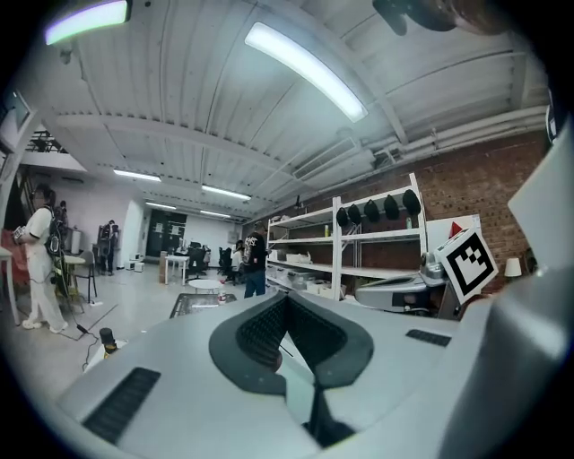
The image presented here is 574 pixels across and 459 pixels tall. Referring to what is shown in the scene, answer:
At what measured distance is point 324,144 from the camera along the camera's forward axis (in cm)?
195.3

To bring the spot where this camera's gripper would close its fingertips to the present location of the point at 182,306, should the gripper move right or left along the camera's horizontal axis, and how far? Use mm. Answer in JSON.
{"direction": "left", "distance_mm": 932}

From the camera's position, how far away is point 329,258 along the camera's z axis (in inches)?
96.10

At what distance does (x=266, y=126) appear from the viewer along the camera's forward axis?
1.680 m

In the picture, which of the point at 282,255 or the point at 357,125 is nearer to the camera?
the point at 357,125

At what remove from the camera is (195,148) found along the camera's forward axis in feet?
6.690

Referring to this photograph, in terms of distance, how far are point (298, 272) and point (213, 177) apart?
301.9cm

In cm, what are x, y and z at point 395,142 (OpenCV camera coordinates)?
(143.6, -111.4, 131.1)

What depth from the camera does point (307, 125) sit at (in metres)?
1.610

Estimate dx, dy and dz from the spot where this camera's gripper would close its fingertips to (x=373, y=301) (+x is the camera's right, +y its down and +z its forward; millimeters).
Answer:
(121, 56, 54)

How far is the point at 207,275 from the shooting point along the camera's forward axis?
463.5 cm

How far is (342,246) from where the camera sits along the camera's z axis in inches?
71.90

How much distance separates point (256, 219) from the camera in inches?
229.67

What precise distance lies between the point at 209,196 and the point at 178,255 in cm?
236.5

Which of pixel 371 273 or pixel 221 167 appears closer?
pixel 371 273

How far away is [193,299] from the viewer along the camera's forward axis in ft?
3.687

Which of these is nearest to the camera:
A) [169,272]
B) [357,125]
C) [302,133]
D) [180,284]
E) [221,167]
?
[357,125]

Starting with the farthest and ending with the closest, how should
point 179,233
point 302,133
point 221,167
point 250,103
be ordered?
point 179,233 > point 221,167 > point 302,133 > point 250,103

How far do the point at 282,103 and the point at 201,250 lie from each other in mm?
4134

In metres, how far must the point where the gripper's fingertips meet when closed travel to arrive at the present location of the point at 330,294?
1.898

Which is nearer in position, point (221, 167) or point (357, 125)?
point (357, 125)

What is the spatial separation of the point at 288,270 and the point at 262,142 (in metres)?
2.290

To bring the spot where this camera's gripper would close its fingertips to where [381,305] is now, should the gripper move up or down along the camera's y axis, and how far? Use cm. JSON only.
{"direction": "down", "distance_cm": 5.8}

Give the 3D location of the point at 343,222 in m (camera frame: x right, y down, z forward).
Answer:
(0.745, -0.064, 1.674)

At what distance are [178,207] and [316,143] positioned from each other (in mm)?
5687

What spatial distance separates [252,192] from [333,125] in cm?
296.5

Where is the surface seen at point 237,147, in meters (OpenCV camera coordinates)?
(-0.804, -1.339, 1.990)
